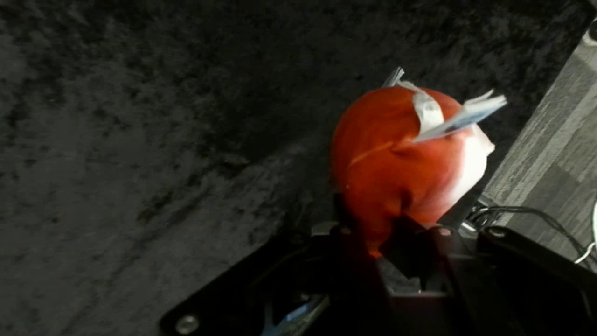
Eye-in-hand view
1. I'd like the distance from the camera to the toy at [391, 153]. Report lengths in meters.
0.139 m
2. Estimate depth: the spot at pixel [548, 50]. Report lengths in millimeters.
268 mm
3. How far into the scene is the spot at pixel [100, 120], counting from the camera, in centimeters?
23.8 cm
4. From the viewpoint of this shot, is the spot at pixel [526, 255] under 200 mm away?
yep
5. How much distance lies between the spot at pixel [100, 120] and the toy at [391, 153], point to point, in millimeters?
203 mm
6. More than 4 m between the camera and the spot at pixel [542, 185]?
nope
